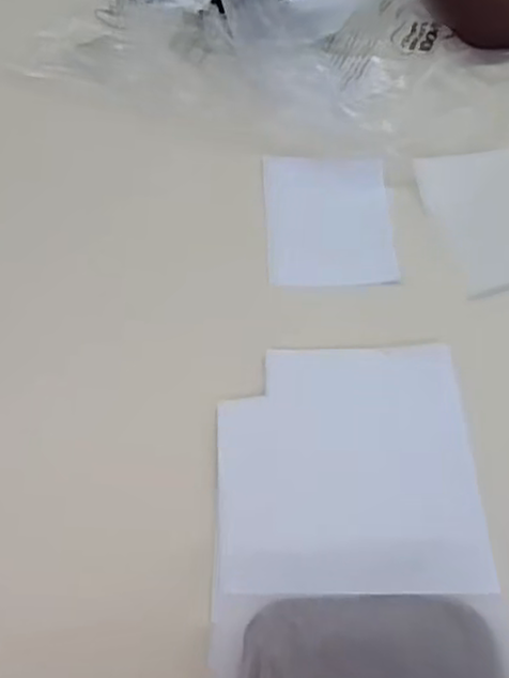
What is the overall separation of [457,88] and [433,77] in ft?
0.071

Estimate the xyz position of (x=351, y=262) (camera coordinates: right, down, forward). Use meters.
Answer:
(0.065, -0.051, 0.502)

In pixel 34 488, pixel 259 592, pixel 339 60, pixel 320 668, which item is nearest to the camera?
pixel 320 668

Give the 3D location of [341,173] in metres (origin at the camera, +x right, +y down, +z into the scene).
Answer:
(0.063, -0.119, 0.536)

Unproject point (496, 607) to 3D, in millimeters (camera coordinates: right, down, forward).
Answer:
(111, 122, 354)

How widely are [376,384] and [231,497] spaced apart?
10.8cm

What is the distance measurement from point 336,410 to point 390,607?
0.123 metres

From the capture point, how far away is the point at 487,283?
1.700ft

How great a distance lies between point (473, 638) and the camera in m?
0.350

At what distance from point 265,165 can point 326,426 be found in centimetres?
21.0

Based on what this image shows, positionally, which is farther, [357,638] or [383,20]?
[383,20]

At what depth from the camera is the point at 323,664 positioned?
344mm

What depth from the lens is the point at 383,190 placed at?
20.82 inches

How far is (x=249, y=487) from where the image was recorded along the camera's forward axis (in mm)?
424

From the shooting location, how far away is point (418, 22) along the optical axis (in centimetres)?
63.6

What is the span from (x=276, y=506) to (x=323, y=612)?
8.0 cm

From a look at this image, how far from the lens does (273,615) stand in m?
0.351

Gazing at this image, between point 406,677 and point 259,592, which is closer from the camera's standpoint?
point 406,677

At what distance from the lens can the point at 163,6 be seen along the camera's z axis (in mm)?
648

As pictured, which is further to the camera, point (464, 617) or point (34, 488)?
point (34, 488)

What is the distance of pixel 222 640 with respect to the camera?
0.392 metres

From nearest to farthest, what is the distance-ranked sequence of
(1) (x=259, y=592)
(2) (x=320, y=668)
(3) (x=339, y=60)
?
(2) (x=320, y=668) → (1) (x=259, y=592) → (3) (x=339, y=60)

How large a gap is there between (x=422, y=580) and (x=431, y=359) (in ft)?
0.418
